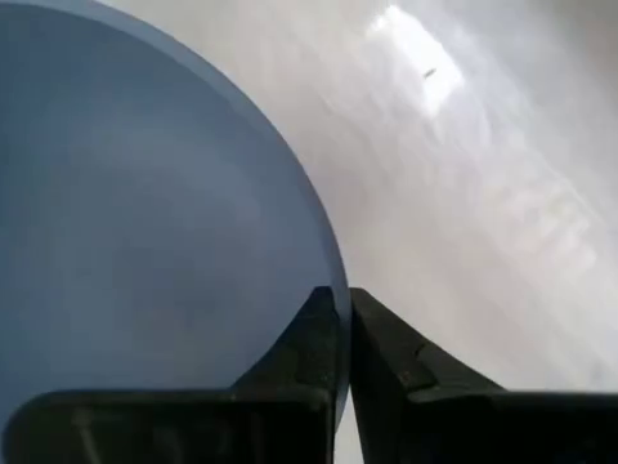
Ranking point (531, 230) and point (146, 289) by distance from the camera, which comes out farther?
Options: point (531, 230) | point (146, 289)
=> point (531, 230)
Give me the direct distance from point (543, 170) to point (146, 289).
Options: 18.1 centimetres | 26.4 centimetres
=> 18.1 centimetres
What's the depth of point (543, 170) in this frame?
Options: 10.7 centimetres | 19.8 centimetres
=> 19.8 centimetres
